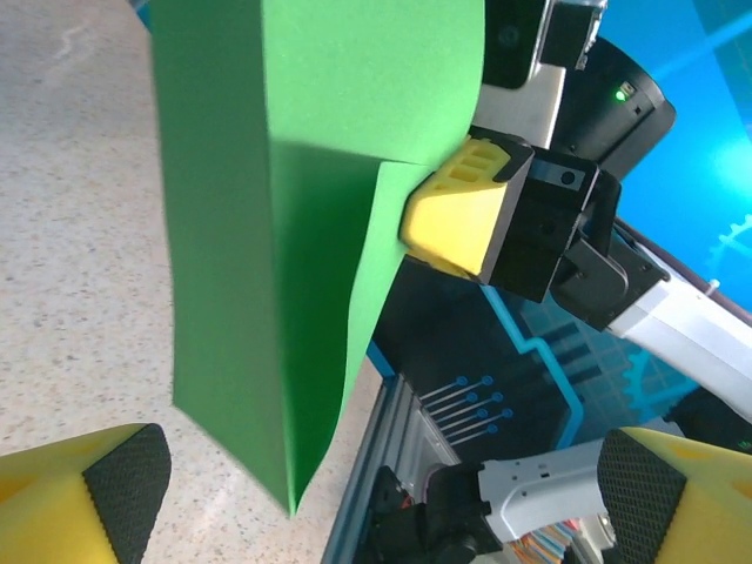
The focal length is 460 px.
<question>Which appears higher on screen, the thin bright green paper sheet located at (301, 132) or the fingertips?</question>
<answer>In the image, the thin bright green paper sheet located at (301, 132) appears higher than the fingertips.</answer>
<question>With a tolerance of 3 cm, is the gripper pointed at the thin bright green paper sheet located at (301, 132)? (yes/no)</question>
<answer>no</answer>
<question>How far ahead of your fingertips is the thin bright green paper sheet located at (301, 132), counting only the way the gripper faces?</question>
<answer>About 3.5 cm, forward only.</answer>
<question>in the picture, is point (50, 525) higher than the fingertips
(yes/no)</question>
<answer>No.</answer>
